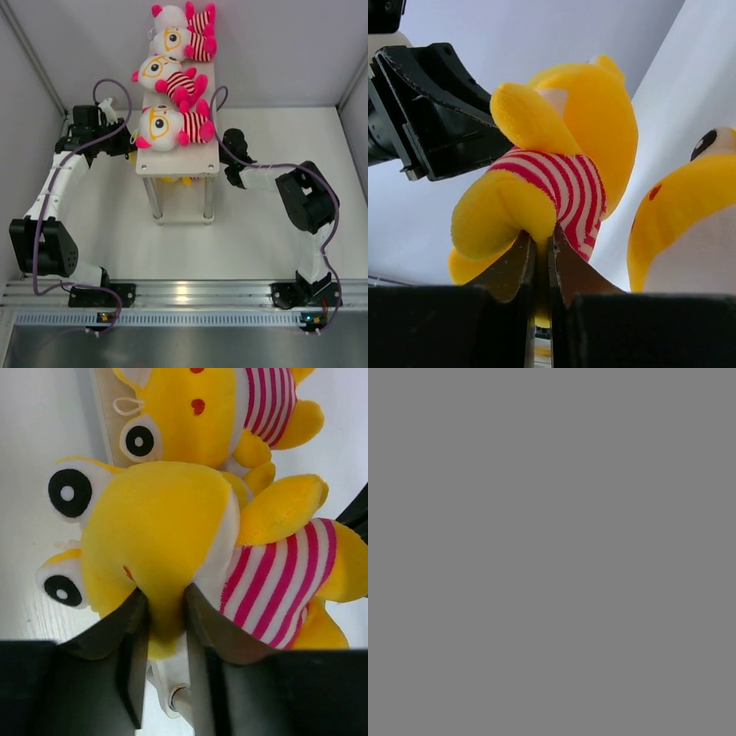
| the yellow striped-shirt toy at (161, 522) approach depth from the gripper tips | 0.6 centimeters |
